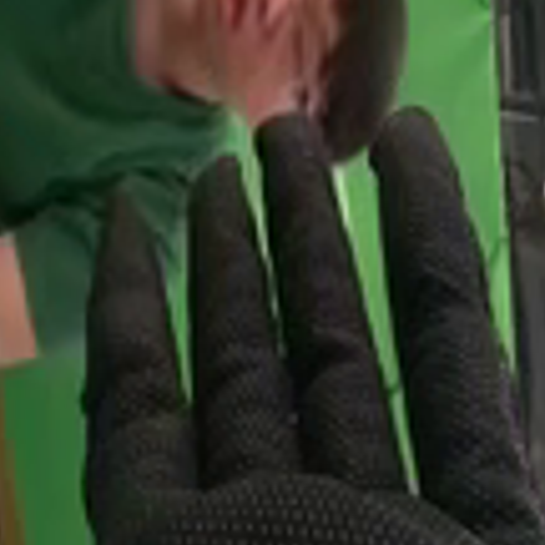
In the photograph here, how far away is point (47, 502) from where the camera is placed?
1.368 metres

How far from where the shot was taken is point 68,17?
0.696 meters

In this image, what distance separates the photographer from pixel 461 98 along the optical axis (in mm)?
1667

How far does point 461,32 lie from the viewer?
1656mm

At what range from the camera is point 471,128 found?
66.18 inches

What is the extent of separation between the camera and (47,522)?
137.0 centimetres

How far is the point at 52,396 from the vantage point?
1358mm
